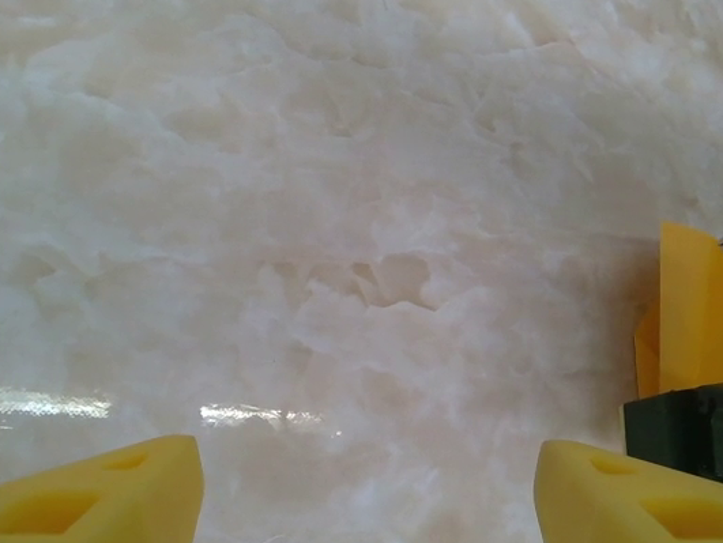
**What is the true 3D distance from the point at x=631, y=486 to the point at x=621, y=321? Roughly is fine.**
10 inches

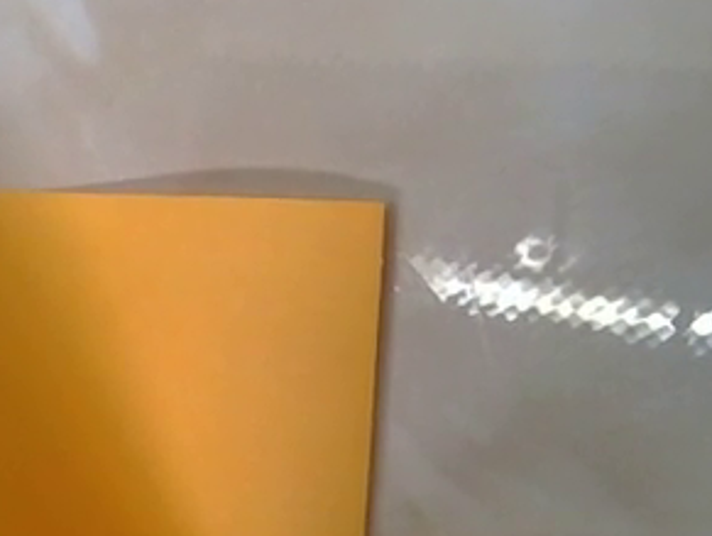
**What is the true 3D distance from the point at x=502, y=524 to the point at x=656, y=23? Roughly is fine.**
2 inches

